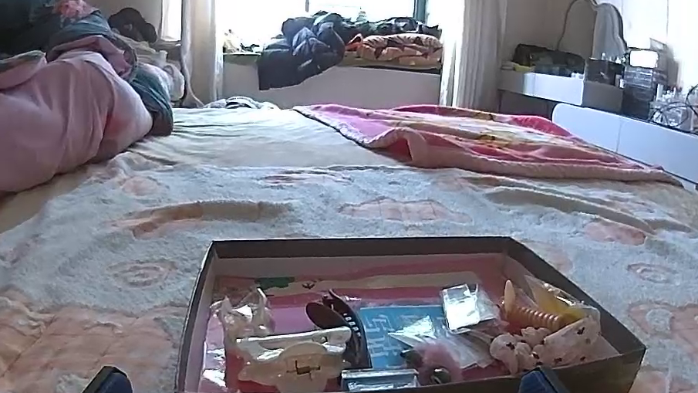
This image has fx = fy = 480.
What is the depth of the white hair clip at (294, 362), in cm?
29.8
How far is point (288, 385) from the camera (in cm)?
28.0
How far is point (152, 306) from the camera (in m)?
0.394
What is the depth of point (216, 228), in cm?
56.5
